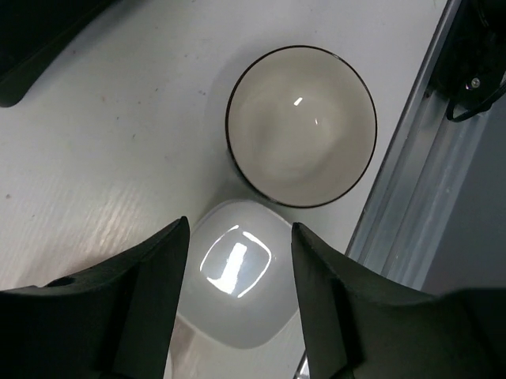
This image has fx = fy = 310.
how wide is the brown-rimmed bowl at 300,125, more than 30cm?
No
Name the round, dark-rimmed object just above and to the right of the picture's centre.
A bowl
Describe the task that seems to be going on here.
The gripper seems to be picking up or putting down a white bowl.
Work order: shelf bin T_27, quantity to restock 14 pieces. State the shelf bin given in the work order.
The shelf bin is T_27.
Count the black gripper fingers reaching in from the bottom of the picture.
Two fingers
